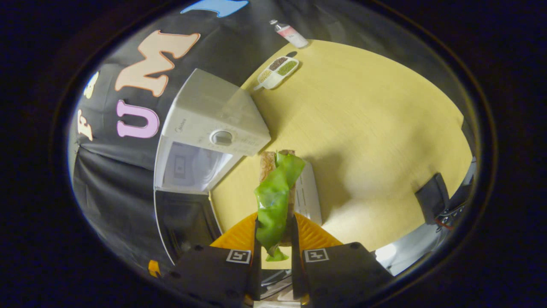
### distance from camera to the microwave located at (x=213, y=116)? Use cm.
~20.9 centimeters.

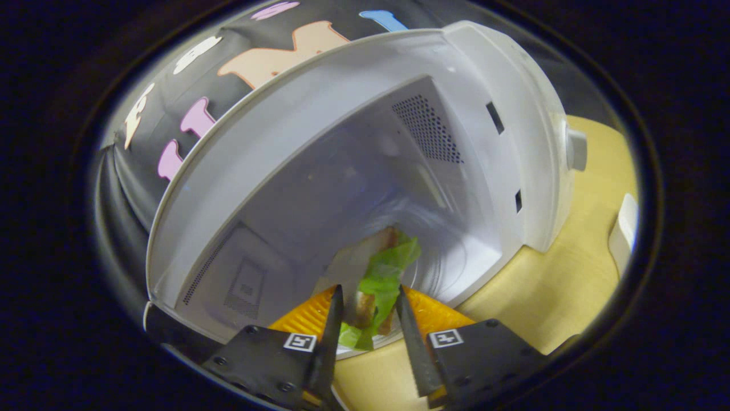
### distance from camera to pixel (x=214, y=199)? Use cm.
~6.1 centimeters.

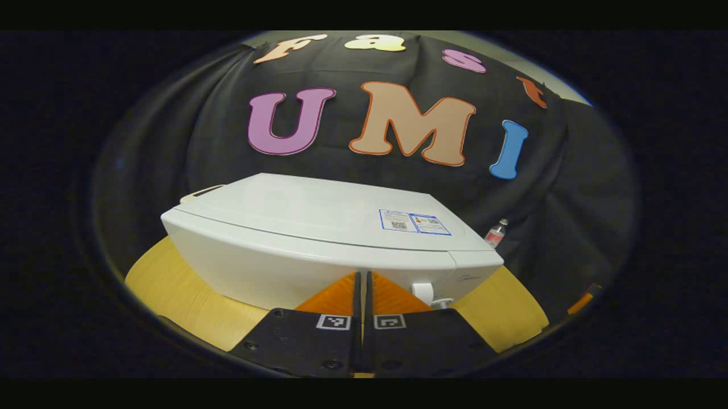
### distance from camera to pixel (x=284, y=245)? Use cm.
~13.5 centimeters.

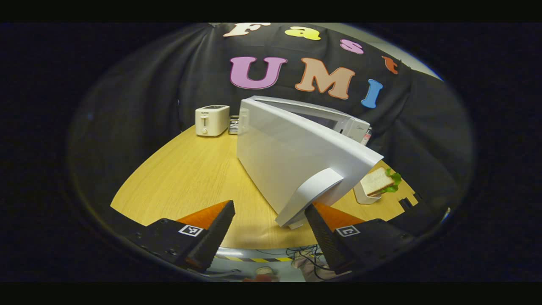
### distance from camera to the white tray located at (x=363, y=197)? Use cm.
~29.0 centimeters.

